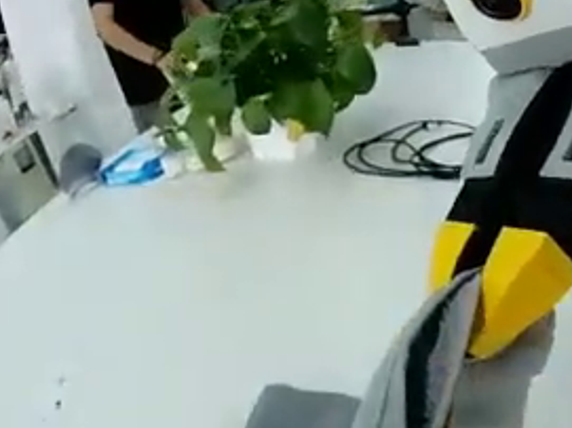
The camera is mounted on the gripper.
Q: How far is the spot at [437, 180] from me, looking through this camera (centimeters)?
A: About 61.0 centimeters
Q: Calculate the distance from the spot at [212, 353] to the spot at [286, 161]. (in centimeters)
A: About 43.1 centimeters
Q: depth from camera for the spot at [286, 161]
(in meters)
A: About 0.780 meters
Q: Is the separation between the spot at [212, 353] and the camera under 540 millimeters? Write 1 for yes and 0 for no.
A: 1
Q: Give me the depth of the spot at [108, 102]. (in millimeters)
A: About 3006 millimeters
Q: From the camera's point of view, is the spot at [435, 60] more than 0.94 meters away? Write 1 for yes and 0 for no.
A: 1
